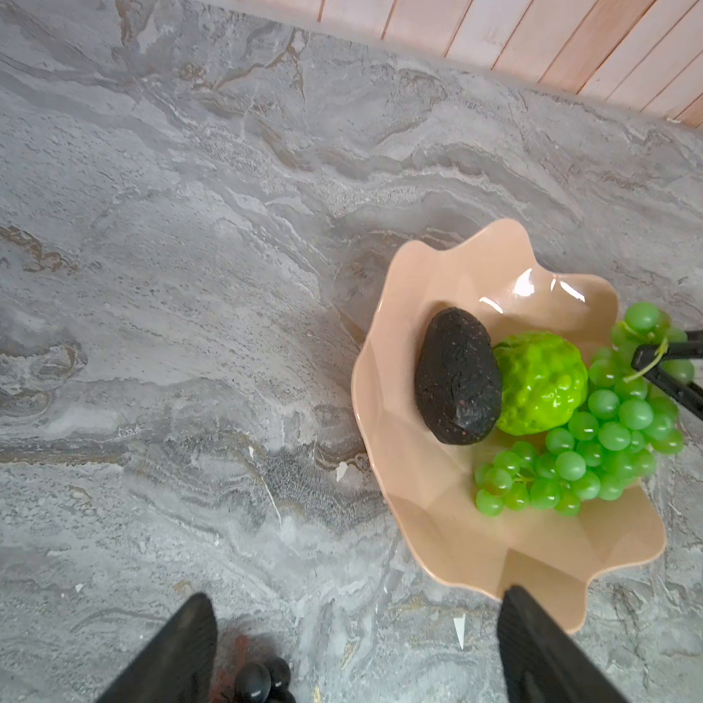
**Question:** If the bright green knobbly round fruit at x=541, y=365 were pushed directly away from the centre of the photo, which way would it move in the image, left or right?
a) right
b) left
**Answer:** a

**Question:** If the black bumpy avocado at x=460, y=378 swapped spots with whatever lies at the centre of the frame, would the centre item head left or right?
a) right
b) left
**Answer:** a

**Question:** Would pulling the black bumpy avocado to the left bring it closer to the centre of the photo?
a) no
b) yes
**Answer:** b

